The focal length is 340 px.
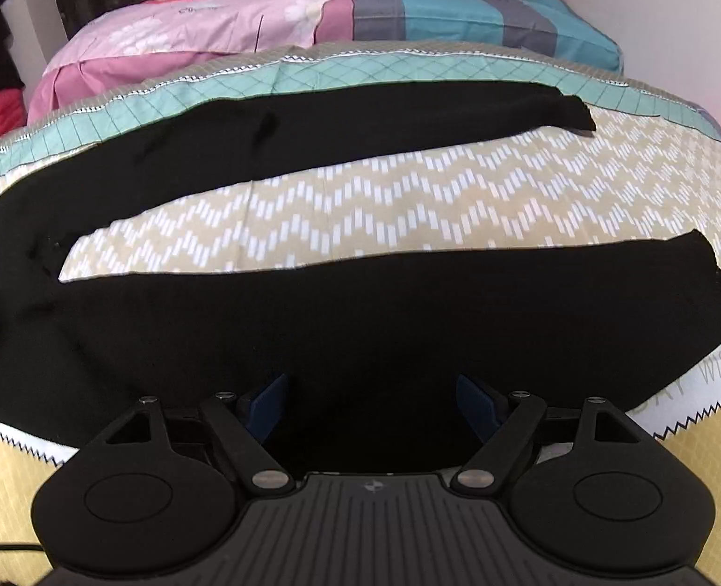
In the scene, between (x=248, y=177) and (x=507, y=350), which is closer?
(x=507, y=350)

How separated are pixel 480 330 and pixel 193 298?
0.16 m

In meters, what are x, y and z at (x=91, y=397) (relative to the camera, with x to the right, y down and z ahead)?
(-0.160, 0.061, 0.156)

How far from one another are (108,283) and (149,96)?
1.000ft

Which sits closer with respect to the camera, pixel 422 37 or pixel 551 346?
pixel 551 346

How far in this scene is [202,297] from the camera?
0.19 m

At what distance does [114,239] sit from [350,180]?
0.21 metres

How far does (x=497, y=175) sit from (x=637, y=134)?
0.24 meters

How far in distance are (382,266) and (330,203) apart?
7.0 centimetres

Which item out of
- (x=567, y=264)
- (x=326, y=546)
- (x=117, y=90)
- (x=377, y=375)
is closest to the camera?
(x=326, y=546)

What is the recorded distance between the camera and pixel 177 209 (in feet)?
0.82

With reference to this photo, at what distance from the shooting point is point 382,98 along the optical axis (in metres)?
0.30

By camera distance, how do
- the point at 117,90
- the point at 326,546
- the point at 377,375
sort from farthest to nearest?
1. the point at 117,90
2. the point at 377,375
3. the point at 326,546

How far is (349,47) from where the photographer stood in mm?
364

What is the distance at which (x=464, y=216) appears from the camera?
0.22 meters

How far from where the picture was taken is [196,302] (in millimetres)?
184

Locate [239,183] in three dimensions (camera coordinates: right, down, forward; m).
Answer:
(-0.096, -0.086, 0.256)

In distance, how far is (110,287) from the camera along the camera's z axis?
0.619ft

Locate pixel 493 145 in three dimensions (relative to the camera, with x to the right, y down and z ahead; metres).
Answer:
(0.110, -0.123, 0.260)

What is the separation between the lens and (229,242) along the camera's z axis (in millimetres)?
225

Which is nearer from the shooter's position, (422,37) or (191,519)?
(191,519)

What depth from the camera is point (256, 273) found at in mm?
197

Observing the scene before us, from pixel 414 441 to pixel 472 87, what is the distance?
1.082ft
